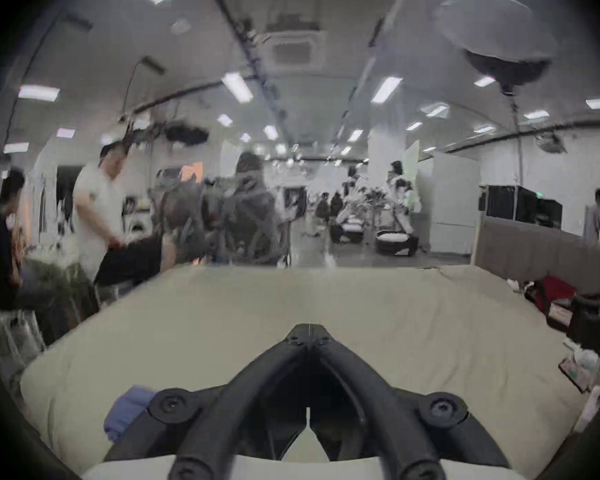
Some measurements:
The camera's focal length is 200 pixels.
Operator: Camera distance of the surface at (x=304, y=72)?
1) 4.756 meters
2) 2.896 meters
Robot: 1
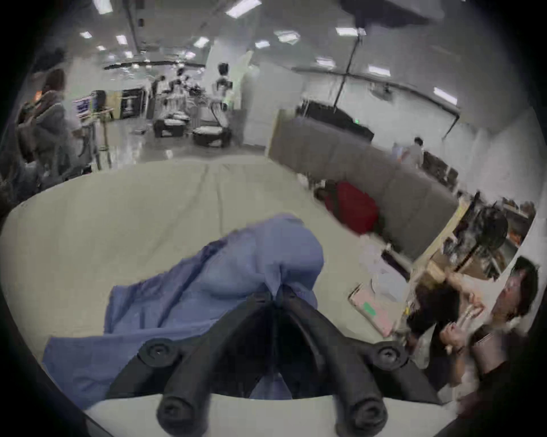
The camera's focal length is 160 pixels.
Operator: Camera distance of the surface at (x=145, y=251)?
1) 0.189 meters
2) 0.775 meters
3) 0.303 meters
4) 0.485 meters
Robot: 3
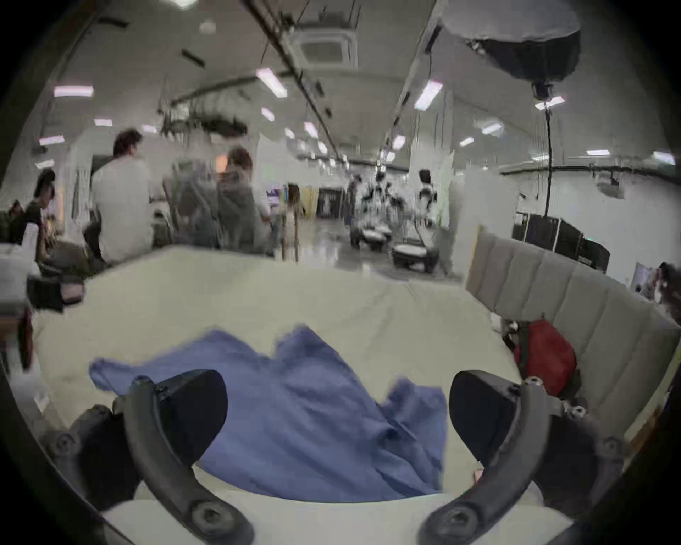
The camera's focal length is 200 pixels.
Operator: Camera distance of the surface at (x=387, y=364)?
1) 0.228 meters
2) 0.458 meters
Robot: 2
